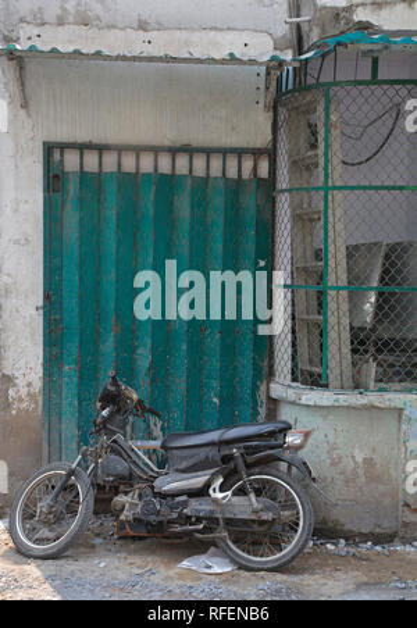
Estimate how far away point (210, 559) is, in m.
4.676
